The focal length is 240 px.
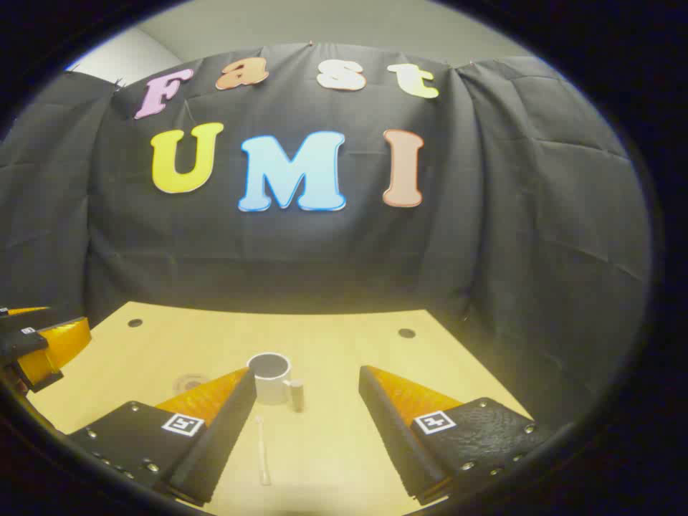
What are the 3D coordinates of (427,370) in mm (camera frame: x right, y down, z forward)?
(204, 290, 453)

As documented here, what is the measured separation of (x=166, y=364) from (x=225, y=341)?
6.97 inches

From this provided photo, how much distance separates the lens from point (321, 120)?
0.694 meters

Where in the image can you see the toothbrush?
[261,452]

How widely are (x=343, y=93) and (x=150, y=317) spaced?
1152 millimetres

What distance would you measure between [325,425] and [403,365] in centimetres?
25.1

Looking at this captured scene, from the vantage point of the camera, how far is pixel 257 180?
0.690 m

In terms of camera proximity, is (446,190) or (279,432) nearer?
(279,432)

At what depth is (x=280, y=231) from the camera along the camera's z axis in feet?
2.399

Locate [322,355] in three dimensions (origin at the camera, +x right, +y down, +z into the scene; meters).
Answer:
(-0.044, 0.265, 0.503)

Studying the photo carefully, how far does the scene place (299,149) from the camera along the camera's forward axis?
27.48 inches

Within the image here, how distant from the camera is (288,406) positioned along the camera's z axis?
33.0 centimetres

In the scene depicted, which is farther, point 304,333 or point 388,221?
point 388,221

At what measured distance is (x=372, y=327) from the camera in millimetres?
652

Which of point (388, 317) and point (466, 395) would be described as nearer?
point (466, 395)

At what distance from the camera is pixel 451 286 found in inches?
35.91

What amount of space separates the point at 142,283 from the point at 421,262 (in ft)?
3.656

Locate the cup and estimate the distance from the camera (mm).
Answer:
(271,378), 303 mm

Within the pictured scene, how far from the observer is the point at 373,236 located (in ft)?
2.649
